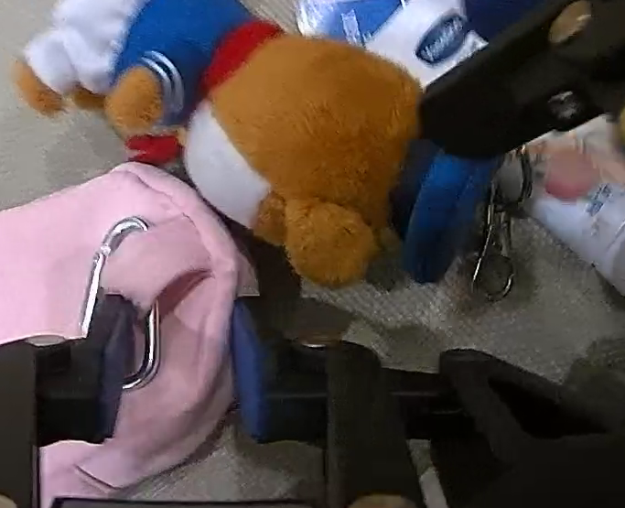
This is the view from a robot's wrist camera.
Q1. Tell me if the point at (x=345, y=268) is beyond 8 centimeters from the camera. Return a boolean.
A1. true

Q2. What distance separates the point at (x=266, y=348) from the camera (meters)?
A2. 0.111 meters

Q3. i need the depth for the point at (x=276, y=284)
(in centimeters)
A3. 20.9 centimeters

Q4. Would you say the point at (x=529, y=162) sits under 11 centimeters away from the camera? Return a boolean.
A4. false

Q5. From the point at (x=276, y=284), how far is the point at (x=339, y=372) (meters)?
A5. 0.113 meters

